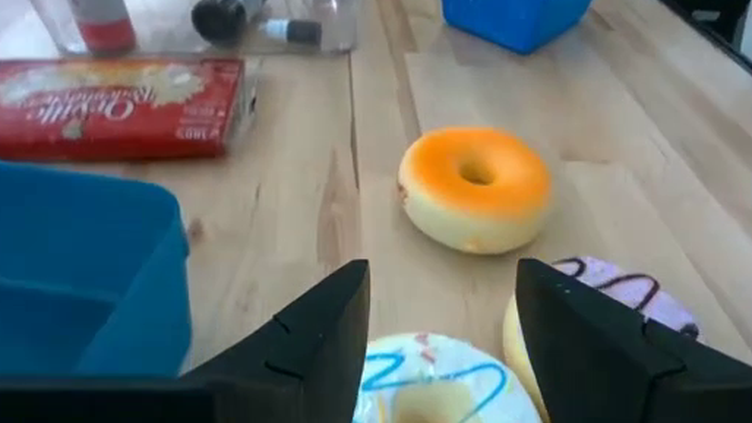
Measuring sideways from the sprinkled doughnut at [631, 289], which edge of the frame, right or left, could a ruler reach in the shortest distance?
right
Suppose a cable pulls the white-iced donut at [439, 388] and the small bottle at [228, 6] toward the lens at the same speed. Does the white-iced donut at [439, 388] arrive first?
yes
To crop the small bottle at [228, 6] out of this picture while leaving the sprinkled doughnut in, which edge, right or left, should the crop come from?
left
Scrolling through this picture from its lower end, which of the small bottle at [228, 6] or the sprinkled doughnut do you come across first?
the sprinkled doughnut
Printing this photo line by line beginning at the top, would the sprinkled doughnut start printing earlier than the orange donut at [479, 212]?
no
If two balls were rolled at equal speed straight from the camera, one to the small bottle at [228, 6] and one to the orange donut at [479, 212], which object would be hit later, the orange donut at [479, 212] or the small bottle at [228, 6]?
the small bottle
